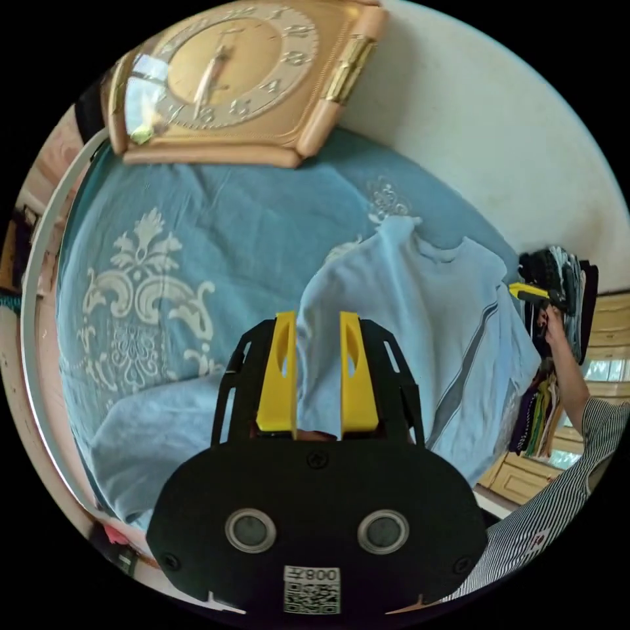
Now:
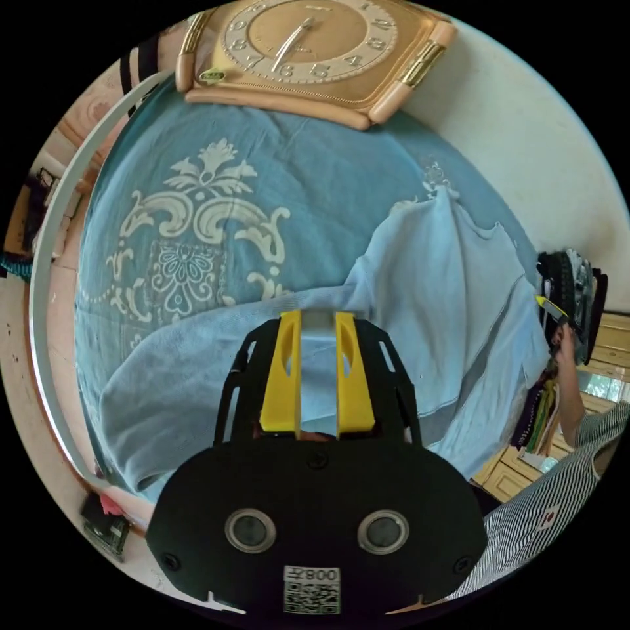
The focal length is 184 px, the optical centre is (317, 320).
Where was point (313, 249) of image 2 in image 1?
[238, 322]
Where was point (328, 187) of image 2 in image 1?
[252, 249]
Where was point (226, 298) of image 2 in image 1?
[169, 373]
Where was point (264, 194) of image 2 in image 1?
[189, 269]
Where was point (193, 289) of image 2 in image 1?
[143, 365]
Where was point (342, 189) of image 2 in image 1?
[267, 248]
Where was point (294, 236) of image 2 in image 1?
[219, 311]
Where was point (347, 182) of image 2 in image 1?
[273, 238]
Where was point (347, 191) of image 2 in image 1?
[273, 249]
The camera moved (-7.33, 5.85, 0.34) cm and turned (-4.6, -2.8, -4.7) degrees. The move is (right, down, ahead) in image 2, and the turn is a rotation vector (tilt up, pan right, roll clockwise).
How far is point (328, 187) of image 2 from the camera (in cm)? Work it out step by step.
Match in image 1: (252, 249)
Lens distortion: too large to triangulate
Depth ≈ 19.3 cm
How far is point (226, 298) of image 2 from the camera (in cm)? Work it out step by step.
Match in image 1: (169, 373)
Lens distortion: too large to triangulate
Depth ≈ 17.9 cm
